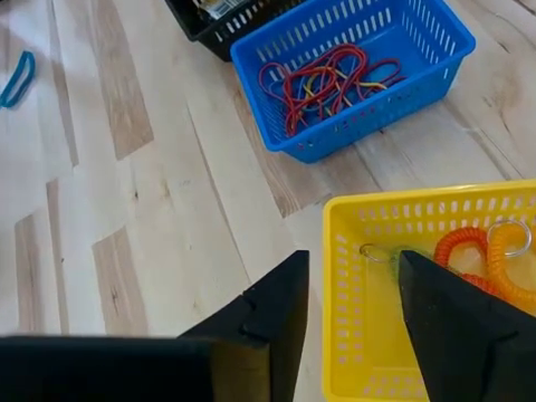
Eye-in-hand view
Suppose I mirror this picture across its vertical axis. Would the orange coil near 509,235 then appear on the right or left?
Left

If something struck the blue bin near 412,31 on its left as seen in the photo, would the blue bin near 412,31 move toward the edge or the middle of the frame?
The edge

